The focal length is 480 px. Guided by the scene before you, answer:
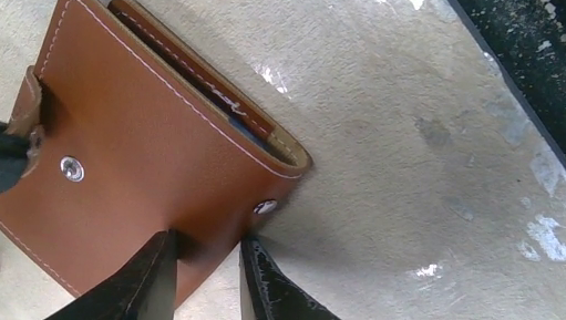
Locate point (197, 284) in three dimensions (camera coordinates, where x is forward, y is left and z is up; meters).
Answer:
(0.152, 0.028, -0.040)

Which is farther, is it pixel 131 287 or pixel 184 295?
pixel 184 295

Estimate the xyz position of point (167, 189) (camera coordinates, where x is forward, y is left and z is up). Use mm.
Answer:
(134, 33, -9)

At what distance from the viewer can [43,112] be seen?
0.14 meters

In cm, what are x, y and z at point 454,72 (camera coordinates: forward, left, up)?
(11.0, -3.8, 1.9)

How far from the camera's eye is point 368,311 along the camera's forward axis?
5.69 inches

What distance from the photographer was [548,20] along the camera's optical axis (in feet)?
0.33

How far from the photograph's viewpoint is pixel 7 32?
0.498 feet

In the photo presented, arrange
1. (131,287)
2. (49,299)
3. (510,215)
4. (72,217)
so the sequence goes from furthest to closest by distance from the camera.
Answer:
(49,299)
(72,217)
(510,215)
(131,287)

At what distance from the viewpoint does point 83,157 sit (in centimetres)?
13.9

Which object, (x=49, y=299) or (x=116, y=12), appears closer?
(x=116, y=12)

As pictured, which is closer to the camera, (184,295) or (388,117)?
(388,117)

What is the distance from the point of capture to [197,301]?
0.17m

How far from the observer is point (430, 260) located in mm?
131

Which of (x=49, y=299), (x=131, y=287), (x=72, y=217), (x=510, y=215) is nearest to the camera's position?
(x=131, y=287)

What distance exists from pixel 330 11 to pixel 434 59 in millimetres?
26

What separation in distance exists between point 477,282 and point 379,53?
0.07 m

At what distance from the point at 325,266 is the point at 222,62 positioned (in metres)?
0.07

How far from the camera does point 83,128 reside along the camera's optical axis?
135 millimetres

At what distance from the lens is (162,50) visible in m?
0.13

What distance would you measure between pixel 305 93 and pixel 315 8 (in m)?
0.02

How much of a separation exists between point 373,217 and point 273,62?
0.162ft

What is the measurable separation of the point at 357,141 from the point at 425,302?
0.166 ft
